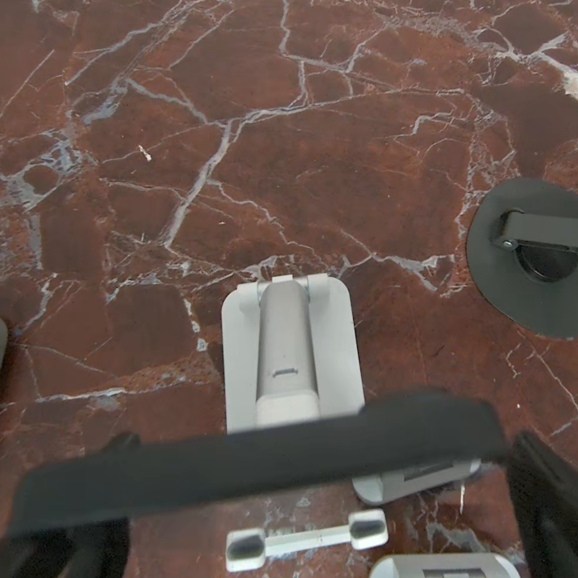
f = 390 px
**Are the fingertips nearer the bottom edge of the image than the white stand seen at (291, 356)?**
yes

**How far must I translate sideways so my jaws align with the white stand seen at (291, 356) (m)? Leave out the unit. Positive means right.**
-0.013

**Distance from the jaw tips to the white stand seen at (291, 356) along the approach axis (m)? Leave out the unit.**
0.047

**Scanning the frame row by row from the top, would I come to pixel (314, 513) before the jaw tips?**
no

